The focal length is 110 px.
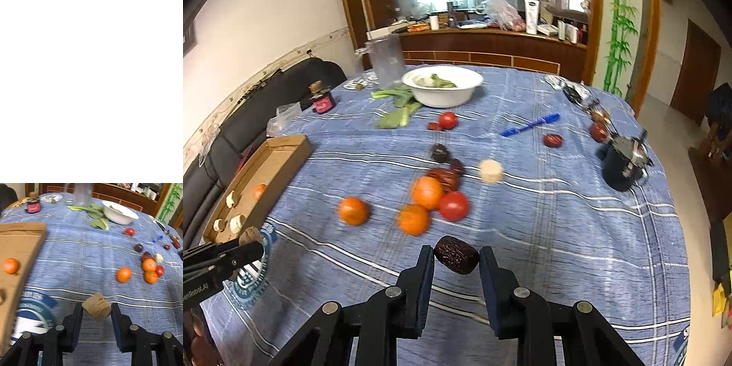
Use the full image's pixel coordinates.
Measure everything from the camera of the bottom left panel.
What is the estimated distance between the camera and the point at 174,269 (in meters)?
0.303

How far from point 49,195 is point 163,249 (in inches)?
25.33

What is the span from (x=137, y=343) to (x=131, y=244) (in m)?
0.320

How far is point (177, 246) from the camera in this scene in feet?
1.280

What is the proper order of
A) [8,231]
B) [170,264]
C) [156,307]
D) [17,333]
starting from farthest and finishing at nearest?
[170,264] → [8,231] → [156,307] → [17,333]

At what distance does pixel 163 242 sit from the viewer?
0.400 metres

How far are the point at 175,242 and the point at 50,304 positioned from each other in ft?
1.801

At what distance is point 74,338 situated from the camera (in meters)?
0.068

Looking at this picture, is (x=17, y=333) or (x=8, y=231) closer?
(x=17, y=333)

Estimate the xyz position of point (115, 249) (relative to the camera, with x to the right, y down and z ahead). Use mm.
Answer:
(64, -68, 293)

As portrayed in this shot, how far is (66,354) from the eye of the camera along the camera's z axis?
13.5 centimetres

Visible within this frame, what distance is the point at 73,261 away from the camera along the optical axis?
0.802 ft

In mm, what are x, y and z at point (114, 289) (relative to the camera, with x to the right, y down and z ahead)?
(44, 29, 218)

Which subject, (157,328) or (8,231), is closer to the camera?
(157,328)

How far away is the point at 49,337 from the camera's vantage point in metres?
0.063

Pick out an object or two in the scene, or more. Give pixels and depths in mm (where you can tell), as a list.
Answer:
- blue cloth [89, 255]: 263 mm
- red tomato [159, 270]: 251 mm
- white bowl [118, 212]
- tan chunk [97, 307]: 104 mm

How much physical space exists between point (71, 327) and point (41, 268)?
7.01 inches

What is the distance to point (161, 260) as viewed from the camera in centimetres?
29.6
